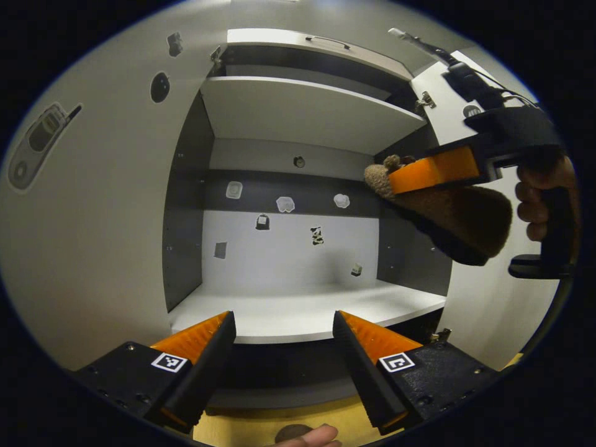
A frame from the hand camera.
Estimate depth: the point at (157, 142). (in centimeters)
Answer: 14.5 cm
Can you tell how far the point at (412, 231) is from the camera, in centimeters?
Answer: 40.7 cm
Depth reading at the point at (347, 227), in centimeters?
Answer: 51.6 cm
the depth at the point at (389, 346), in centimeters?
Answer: 8.7 cm
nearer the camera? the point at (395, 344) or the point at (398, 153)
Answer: The point at (395, 344)
